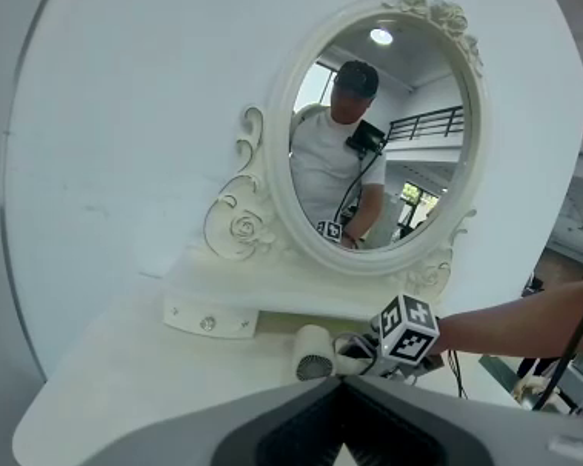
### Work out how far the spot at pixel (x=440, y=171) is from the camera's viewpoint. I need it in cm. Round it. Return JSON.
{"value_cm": 55}

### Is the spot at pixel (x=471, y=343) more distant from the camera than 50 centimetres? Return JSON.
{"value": false}

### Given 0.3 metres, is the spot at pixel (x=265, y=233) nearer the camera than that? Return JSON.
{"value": false}

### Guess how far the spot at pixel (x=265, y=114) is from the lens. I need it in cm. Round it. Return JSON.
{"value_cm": 44}

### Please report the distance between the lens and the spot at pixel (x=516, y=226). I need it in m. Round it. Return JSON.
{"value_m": 0.61}

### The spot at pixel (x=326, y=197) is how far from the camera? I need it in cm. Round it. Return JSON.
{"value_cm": 52}

